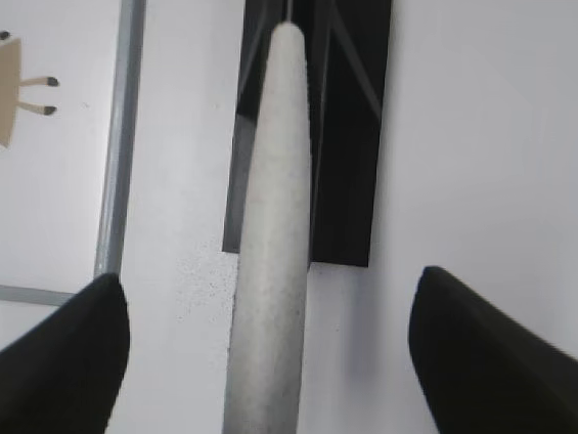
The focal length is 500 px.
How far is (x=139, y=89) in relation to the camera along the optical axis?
27.4 centimetres

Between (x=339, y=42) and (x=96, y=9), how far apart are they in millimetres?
172

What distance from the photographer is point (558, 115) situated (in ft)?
0.86

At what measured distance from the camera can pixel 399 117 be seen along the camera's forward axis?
0.27 meters

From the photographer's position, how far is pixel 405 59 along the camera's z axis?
0.871ft

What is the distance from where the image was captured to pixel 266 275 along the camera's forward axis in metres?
0.12

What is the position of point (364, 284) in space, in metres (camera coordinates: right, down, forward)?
(0.040, 0.035, 0.265)

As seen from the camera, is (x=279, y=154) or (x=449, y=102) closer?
(x=279, y=154)

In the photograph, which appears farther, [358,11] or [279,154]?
[358,11]

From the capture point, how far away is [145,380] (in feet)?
0.88

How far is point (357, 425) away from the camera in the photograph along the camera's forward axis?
26.3cm

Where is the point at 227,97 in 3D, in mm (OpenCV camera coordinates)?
(-33, -65, 271)

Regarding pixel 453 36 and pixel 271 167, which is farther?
pixel 453 36

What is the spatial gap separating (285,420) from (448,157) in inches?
7.25

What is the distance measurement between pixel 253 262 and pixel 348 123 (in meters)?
0.15

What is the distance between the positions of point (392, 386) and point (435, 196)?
10.1cm

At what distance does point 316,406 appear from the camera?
0.26 m
